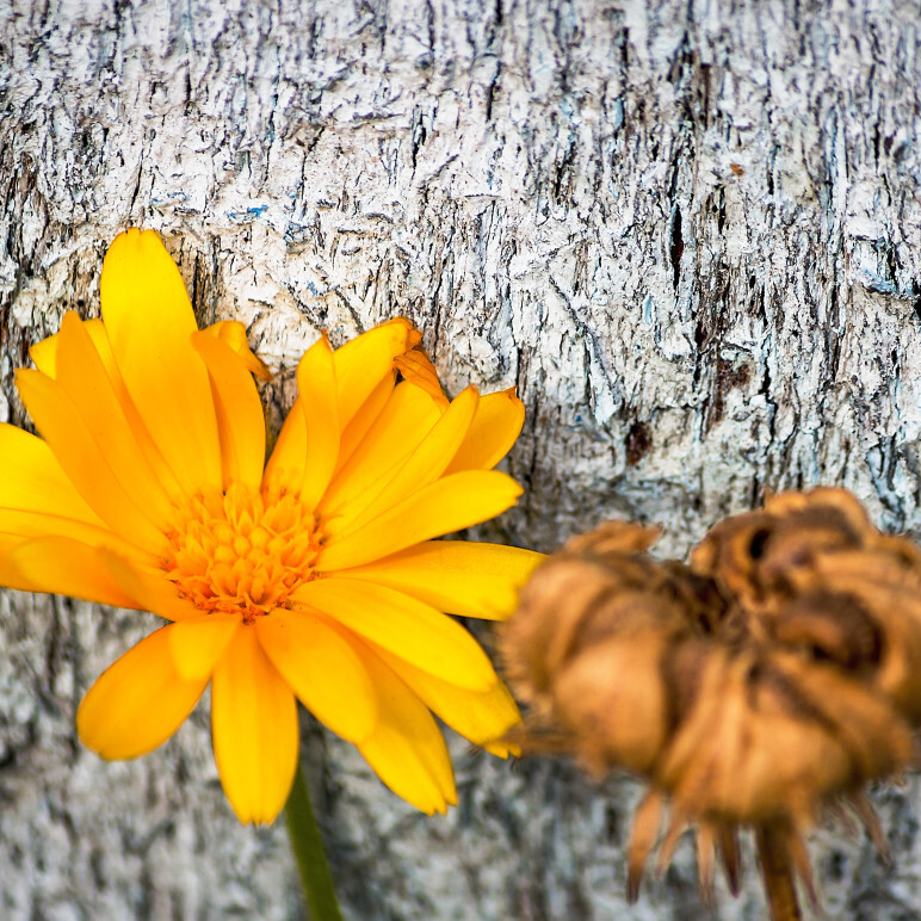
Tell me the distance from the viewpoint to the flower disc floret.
10.8cm.
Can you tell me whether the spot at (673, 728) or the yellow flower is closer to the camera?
The spot at (673, 728).
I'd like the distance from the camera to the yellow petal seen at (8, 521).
10.3cm.
